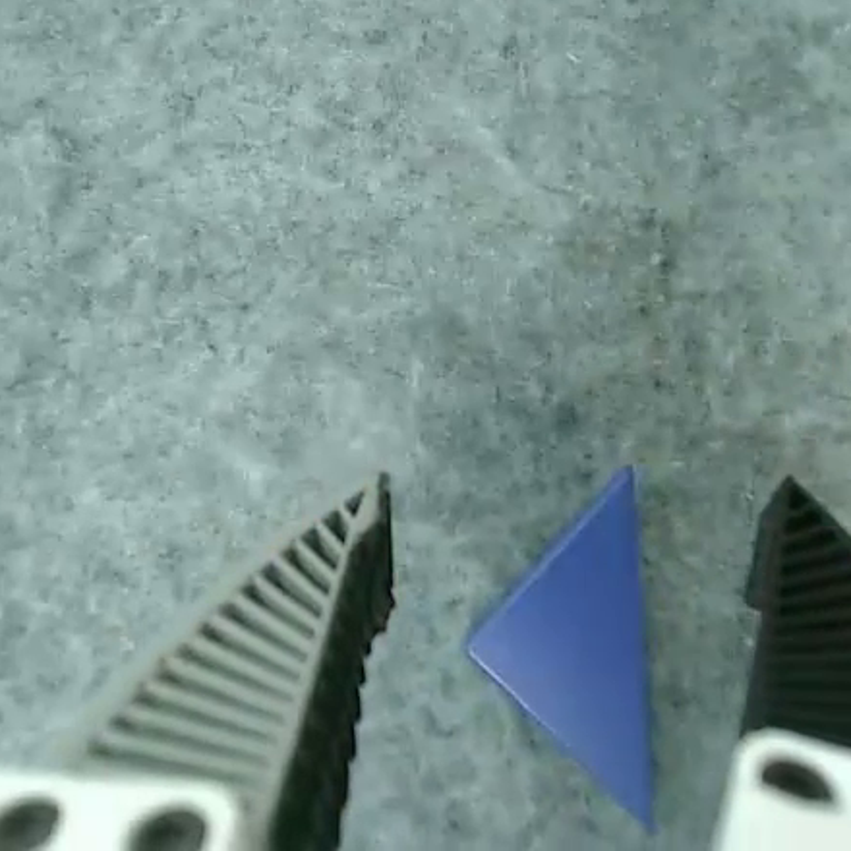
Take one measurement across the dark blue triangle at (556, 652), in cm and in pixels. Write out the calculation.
Physical size ≈ 3.3 cm
Opposite edges: (473, 658), (647, 646)
Size in pixels = √((647 - 473)² + (658 - 646)²) = 174 px
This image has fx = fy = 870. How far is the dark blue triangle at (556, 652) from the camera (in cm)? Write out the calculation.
Distance = focal length · physical size / size in pixels = 870 · 3.3 / 174 = 16.5 cm
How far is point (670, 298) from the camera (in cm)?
18.3
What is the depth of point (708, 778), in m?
0.172
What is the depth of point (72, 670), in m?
0.171
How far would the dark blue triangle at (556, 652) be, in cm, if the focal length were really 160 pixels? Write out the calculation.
Distance = focal length · physical size / size in pixels = 160 · 3.3 / 174 = 3.0 cm
